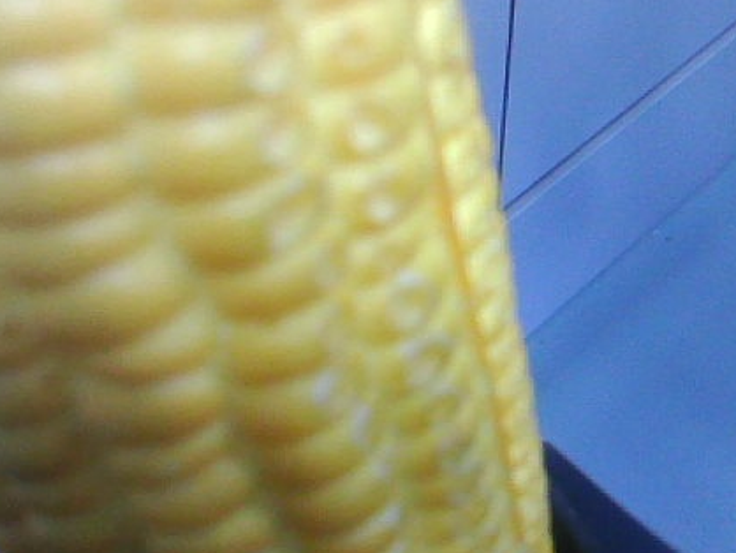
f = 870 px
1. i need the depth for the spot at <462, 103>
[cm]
About 7 centimetres
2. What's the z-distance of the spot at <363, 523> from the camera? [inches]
About 3 inches
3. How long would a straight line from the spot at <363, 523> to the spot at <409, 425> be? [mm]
About 8 millimetres
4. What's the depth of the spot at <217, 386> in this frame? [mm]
About 60 millimetres
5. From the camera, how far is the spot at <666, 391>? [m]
About 0.99 metres
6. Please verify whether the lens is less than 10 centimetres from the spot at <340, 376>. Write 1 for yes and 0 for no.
1
